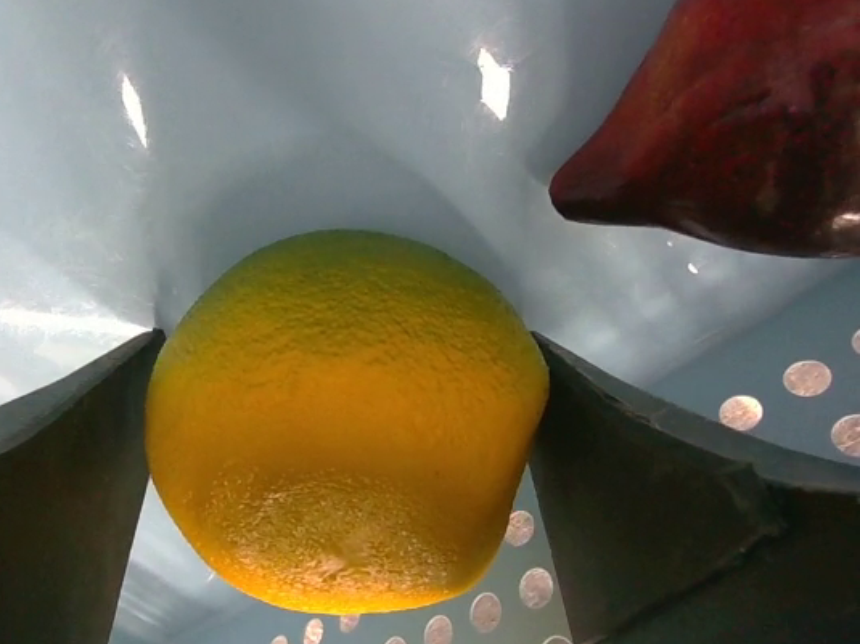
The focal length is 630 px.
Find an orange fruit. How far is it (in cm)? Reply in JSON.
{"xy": [348, 402], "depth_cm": 10.6}
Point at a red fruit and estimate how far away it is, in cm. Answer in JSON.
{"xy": [725, 145], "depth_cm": 8.8}
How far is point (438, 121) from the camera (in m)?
0.124
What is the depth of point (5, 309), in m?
0.148
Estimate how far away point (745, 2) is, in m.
0.084
